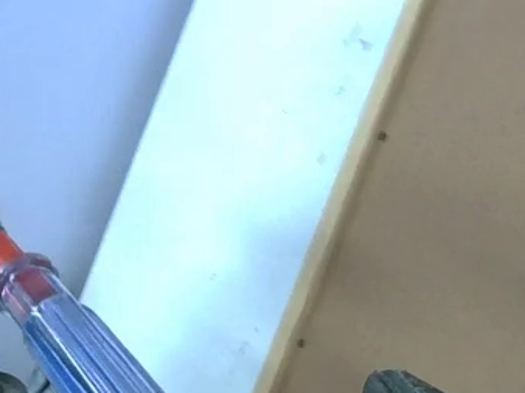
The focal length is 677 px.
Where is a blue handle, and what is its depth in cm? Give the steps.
Pixel: (91, 377)
Opposite edges: (38, 362), (95, 314)
Size in the image = sqrt((95 - 38)^2 + (362 - 314)^2) = 75 px
Physical size: about 1.8 cm
Distance = focal length * physical size / size in the image = 677 * 1.8 / 75 = 16.2 cm
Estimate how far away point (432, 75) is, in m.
0.354
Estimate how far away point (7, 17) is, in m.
0.710
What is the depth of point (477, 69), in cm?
32.5
